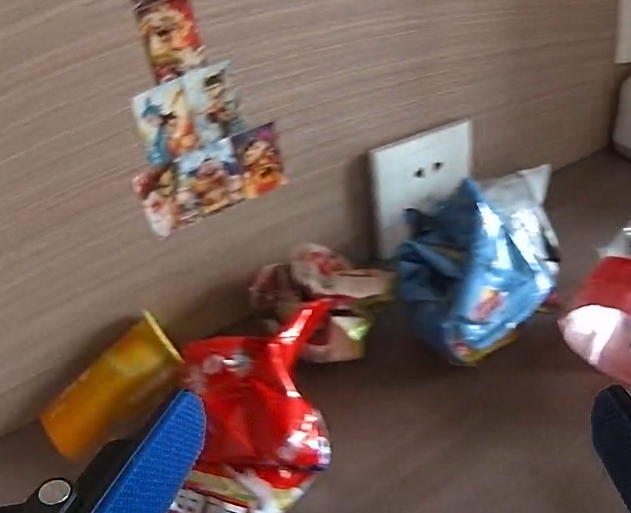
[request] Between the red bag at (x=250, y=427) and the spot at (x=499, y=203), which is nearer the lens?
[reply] The red bag at (x=250, y=427).
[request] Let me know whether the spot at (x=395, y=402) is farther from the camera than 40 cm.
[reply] No.
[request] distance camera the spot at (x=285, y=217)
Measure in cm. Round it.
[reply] 29 cm.
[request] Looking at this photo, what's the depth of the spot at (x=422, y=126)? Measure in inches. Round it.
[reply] 12 in.
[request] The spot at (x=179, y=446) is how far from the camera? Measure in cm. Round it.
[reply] 10 cm.
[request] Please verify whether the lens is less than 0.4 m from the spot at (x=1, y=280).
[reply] Yes.
